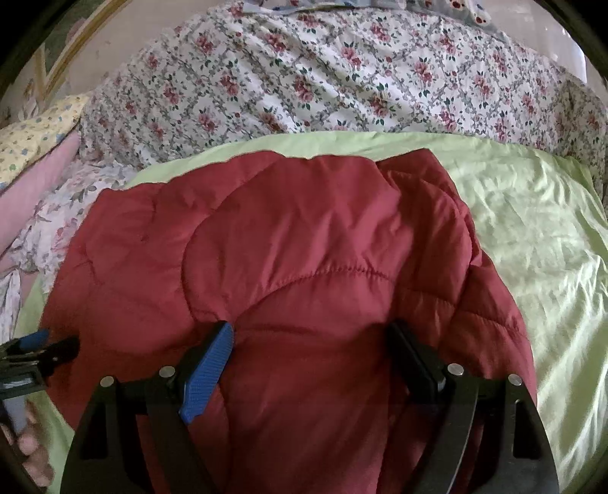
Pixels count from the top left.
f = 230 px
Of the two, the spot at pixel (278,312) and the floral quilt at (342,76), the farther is the floral quilt at (342,76).
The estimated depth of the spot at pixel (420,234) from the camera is 12.7 centimetres.
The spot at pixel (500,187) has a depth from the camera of 25.4 centimetres.
